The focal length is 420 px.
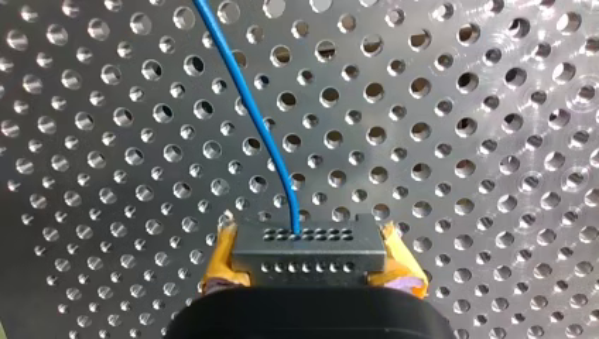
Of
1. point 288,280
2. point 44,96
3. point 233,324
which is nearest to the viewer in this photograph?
point 233,324

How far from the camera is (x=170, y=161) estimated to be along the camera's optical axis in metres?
0.213

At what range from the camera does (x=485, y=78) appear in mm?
186

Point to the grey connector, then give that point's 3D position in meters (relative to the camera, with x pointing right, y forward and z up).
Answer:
[311, 245], at (0.003, 0.116, -0.017)

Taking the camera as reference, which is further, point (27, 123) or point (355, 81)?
point (27, 123)

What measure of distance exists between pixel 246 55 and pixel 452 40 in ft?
0.293

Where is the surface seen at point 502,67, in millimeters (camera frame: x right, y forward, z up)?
(86, 184, 49)

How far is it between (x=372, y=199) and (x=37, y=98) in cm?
17.0

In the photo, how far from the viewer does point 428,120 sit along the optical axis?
19.5cm

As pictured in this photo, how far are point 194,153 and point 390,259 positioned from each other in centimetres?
12.6

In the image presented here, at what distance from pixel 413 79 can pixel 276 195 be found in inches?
3.38

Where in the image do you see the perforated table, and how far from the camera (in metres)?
[458,141], 0.198 metres

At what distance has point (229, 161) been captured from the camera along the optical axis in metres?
0.211

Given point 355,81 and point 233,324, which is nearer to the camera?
point 233,324

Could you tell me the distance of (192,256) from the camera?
235 mm

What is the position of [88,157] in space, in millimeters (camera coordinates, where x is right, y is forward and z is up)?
(-108, 216, 12)

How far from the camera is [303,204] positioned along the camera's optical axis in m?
0.217

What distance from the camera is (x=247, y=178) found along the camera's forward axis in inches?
8.42

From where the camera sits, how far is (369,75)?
0.622 feet
